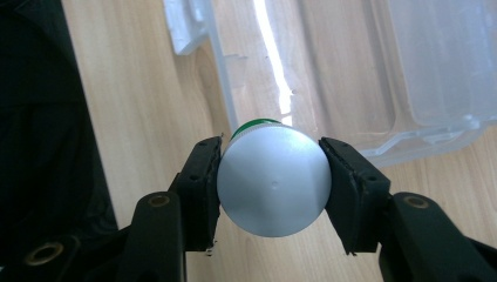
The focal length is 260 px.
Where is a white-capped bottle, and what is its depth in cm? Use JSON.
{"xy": [272, 180], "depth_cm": 8.6}
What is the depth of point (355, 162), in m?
0.081
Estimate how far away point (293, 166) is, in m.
0.086
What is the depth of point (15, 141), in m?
0.280
